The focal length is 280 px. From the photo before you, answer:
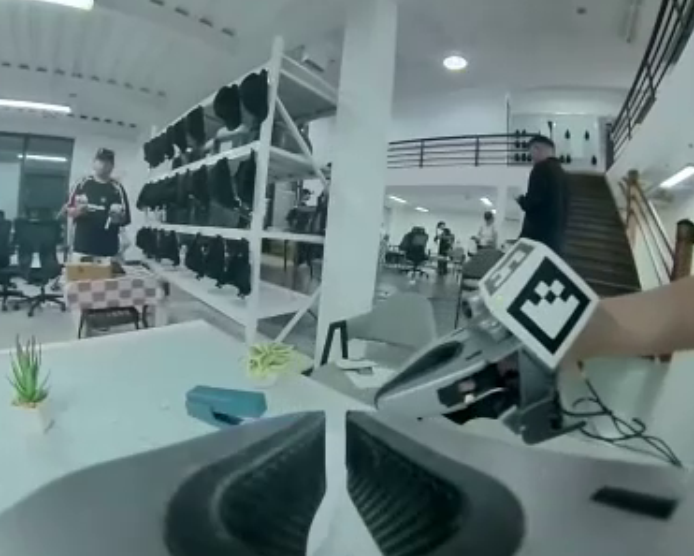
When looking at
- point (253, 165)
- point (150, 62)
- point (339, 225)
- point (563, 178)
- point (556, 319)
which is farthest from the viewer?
point (150, 62)

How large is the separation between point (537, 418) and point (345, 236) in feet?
4.558

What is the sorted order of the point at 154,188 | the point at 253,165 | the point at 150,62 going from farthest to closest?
1. the point at 150,62
2. the point at 154,188
3. the point at 253,165

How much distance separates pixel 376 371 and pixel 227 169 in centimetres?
125.5

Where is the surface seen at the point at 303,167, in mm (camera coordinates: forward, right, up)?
(1550, -246, 642)

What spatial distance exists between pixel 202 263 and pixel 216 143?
812 mm

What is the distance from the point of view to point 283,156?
4.424 ft

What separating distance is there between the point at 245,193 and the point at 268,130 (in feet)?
1.040

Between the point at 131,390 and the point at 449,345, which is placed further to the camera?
the point at 131,390

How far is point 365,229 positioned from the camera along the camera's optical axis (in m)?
1.552

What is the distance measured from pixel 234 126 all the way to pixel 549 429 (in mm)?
1673

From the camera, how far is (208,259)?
141.9cm

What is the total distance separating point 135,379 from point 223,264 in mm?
1007

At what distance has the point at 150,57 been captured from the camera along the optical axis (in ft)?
7.238

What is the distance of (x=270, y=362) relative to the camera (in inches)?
18.18

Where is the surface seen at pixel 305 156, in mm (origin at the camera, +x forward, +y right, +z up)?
(1433, -218, 658)

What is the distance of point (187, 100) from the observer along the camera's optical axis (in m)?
3.285

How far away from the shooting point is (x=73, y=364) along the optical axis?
40.2 cm

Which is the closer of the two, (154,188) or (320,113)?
(320,113)

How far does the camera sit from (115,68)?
89.16 inches

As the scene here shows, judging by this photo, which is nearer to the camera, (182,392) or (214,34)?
(182,392)

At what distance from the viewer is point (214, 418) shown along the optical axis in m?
0.355

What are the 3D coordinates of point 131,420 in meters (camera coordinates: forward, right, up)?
(0.324, -0.311, -0.212)
